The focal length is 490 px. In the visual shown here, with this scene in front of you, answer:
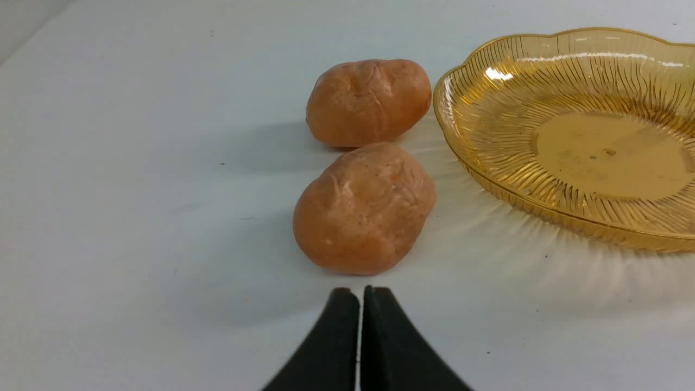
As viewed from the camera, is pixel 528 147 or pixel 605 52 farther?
pixel 605 52

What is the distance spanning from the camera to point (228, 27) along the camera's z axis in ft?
1.86

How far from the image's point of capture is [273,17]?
584mm

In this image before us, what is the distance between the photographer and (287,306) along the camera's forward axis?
0.27m

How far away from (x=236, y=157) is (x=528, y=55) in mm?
246

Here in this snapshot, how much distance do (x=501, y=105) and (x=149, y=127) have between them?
0.947ft

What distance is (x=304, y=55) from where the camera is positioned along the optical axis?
504 mm

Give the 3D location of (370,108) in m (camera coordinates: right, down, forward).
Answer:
(0.014, -0.063, 0.329)

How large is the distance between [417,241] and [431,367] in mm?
220

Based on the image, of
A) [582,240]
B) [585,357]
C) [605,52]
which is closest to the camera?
[585,357]

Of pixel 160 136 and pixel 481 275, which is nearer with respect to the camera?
pixel 481 275

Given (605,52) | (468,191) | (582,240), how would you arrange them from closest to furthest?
(582,240) < (468,191) < (605,52)

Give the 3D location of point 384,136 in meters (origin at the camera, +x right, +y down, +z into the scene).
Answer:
(0.024, -0.046, 0.346)

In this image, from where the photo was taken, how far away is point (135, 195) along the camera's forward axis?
1.141 ft

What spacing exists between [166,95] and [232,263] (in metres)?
0.23

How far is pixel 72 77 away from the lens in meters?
0.49

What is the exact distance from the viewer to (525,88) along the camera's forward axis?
0.39 m

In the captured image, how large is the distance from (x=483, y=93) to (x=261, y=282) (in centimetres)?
22.4

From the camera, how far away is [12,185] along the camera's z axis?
0.36 meters

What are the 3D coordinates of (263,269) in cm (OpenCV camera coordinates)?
(-5.1, 4.0, 29.1)

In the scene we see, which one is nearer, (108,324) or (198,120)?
(108,324)

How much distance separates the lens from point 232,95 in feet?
1.46

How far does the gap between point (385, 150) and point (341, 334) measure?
0.621 feet
